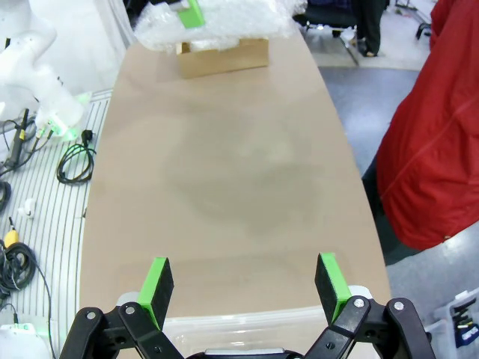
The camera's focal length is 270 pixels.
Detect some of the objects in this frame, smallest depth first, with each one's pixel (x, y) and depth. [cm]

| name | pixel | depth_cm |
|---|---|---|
| clear bubble wrap | [158, 28] | 24.0 |
| clear plastic container | [297, 330] | 40.8 |
| cardboard box | [253, 53] | 67.2 |
| clear plastic bin | [443, 344] | 95.3 |
| black office chair | [339, 19] | 175.1 |

